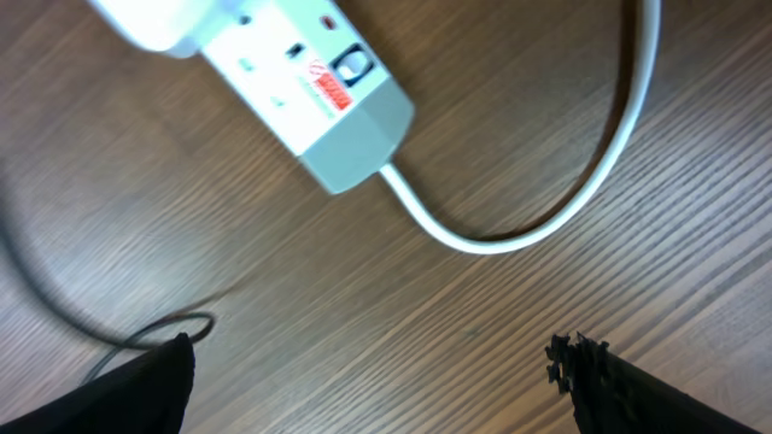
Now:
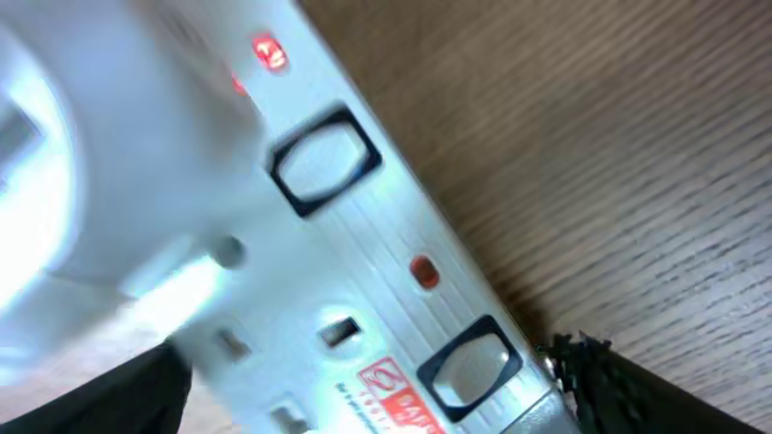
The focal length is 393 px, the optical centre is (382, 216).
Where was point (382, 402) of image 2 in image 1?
[318, 80]
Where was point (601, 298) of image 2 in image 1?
[414, 49]
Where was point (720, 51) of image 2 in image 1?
out of view
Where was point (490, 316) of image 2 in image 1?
[358, 43]
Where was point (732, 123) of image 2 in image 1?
out of view
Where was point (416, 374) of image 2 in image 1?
[329, 65]
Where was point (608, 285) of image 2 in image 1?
[416, 42]
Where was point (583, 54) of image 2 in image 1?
out of view
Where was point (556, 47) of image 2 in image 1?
out of view
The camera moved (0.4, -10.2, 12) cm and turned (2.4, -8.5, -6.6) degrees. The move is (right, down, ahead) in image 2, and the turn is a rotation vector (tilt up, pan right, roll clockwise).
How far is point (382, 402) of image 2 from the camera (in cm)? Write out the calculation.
In image 1: (318, 80)
Lens distortion: small
Without the rotation = (318, 80) rotated by (-2.4, 8.5, 6.6) degrees = (392, 96)
Parallax in y = 96 - 402 = -306 px
Pixels from centre = 96 - 216 = -120 px
Depth = (focal length * move down - pixels from centre * move ahead) / parallax = (393 * (-10.2) - (-120) * 12) / (-306) = (-4008.6 - (-1440)) / (-306) = -2568.6 / (-306) = 8.4 cm
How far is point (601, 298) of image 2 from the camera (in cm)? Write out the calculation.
In image 1: (414, 49)
Lens distortion: small
Without the rotation = (414, 49) rotated by (-2.4, 8.5, 6.6) degrees = (491, 72)
Parallax in y = 72 - 298 = -226 px
Pixels from centre = 72 - 216 = -144 px
Depth = (focal length * move down - pixels from centre * move ahead) / parallax = (393 * (-10.2) - (-144) * 12) / (-226) = (-4008.6 - (-1728)) / (-226) = -2280.6 / (-226) = 10.1 cm
